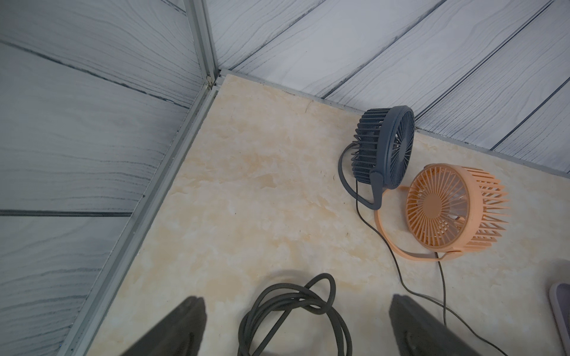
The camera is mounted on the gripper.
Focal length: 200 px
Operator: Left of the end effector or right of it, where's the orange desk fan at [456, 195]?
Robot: right
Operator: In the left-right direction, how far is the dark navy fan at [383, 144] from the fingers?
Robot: 13.3 cm to the right
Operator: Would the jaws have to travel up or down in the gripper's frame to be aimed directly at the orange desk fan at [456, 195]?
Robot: down
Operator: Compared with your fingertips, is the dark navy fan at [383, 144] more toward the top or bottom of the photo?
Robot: top
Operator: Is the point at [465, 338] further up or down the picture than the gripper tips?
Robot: down
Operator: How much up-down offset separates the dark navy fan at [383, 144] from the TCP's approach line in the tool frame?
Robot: 1.1 cm up
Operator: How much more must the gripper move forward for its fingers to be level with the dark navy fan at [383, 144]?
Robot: 22.6 cm
